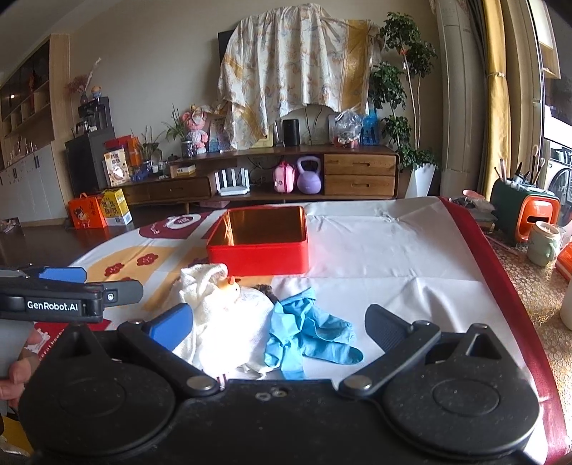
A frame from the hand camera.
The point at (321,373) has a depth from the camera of 277 millimeters.
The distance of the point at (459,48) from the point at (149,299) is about 2009 millimeters.
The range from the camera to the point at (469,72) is 1092 millimeters.
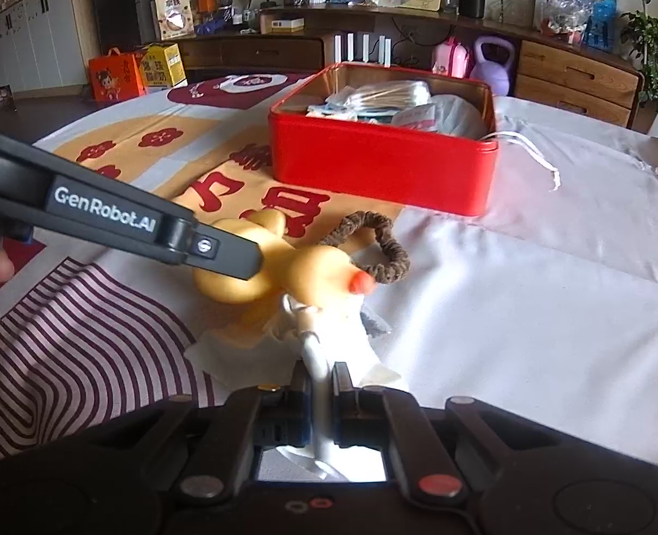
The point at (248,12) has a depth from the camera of 1774 millimeters.
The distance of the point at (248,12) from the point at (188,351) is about 2118 millimeters.
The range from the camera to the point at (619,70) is 1068 millimeters.
